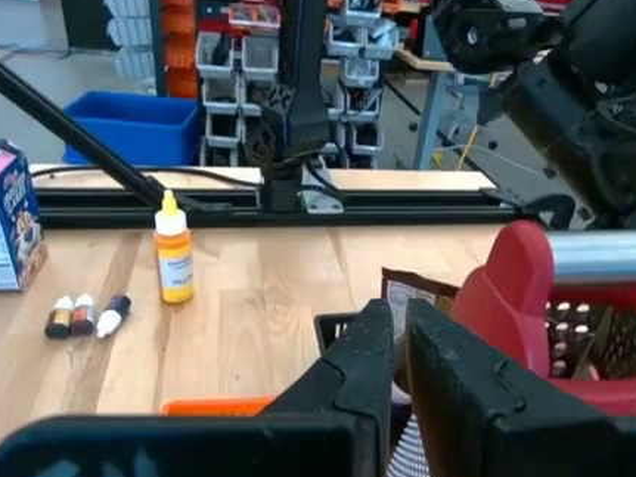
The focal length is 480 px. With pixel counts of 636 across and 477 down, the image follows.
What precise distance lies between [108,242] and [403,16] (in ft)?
6.916

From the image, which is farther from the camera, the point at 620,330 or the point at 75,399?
the point at 75,399

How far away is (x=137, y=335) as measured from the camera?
456mm

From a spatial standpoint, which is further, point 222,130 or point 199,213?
point 222,130

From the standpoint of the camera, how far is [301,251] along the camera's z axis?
59.8 cm

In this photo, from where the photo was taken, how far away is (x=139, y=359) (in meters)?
0.432

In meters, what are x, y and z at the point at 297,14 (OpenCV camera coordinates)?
(-0.021, -0.237, 0.503)

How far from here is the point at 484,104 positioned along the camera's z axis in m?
0.362

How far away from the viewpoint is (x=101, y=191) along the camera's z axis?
0.639m

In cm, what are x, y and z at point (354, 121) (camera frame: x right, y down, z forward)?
(18.0, -56.0, 228.8)

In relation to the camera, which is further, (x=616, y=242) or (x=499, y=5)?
(x=499, y=5)

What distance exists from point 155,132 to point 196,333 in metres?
1.798

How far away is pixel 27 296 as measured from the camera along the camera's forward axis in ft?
1.603

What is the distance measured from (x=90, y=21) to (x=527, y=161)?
3.484 metres

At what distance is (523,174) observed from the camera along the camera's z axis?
2.977 m

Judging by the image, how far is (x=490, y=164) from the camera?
3.080 m

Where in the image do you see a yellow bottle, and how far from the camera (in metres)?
(174, 248), 0.462 metres

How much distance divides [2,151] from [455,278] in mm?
497
